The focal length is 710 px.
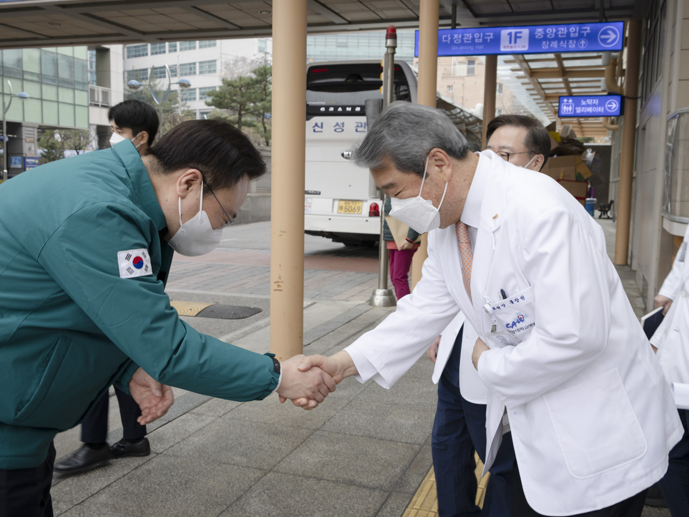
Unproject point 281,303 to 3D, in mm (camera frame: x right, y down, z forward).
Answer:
(-467, 337, 5258)

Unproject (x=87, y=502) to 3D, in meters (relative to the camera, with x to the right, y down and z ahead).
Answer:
(-1.18, 1.12, 3.24)

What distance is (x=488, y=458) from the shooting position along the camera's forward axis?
2.08 m

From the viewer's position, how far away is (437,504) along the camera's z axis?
3232 millimetres

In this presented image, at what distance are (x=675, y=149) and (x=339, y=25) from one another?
266 inches

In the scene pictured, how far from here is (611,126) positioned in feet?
51.7

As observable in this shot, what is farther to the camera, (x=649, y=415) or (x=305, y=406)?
(x=305, y=406)

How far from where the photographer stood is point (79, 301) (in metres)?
1.63

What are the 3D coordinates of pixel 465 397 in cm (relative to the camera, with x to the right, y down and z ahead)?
(44, 50, 256)

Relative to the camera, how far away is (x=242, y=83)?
3567cm

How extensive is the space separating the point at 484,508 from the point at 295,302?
270 centimetres

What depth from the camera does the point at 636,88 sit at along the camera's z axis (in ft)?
40.9

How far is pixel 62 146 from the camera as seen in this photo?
139ft

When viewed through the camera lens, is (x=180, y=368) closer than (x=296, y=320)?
Yes

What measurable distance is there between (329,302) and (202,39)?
774 centimetres

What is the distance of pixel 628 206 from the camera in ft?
39.6

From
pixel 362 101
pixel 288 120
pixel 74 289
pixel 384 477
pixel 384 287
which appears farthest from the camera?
pixel 362 101

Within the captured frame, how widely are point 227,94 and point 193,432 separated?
3365 cm

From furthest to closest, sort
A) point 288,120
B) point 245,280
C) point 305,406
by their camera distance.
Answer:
point 245,280
point 288,120
point 305,406

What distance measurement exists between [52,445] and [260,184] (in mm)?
23384

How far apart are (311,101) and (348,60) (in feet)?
3.86

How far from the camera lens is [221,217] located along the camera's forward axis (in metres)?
2.10

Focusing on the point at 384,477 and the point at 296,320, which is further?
the point at 296,320
